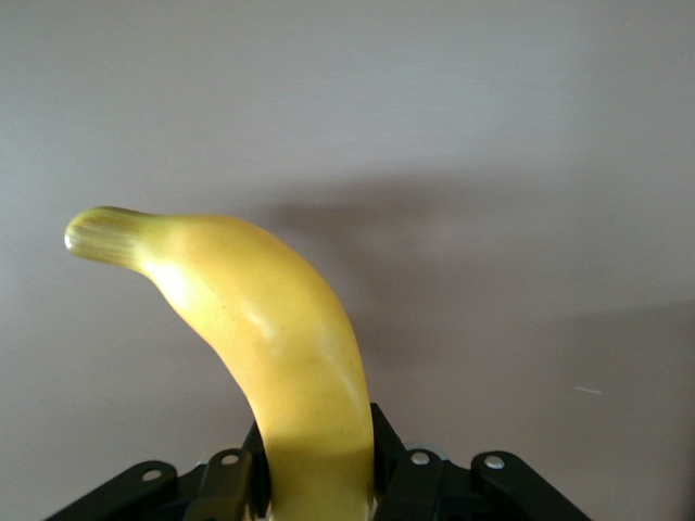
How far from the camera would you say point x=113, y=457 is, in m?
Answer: It's roughly 0.316 meters from the lens.
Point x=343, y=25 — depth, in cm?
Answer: The depth is 22.9 centimeters.
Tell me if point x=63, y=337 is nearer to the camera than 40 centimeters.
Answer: yes
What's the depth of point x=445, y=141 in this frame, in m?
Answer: It's roughly 0.240 meters from the lens.
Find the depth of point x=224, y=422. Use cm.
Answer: 30.1 centimeters, roughly.
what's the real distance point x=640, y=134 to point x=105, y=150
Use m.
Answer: ~0.312 meters
